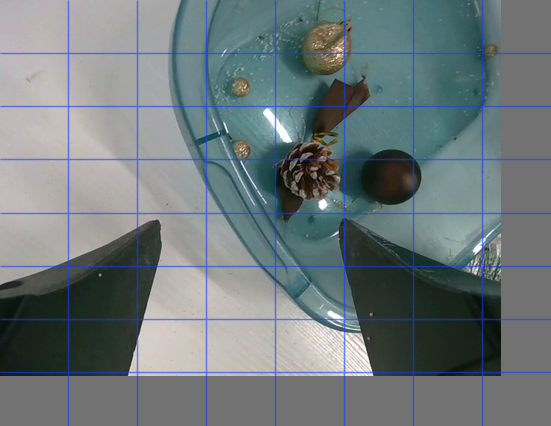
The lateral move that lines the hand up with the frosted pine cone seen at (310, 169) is 43 millimeters right.
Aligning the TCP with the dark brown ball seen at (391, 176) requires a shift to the right.
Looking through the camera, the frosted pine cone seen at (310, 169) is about 217 millimeters away.
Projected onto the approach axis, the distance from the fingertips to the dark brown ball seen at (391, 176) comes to 83 millimeters.
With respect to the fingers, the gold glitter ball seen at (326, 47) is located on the right.
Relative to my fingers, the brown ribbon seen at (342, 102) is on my right.
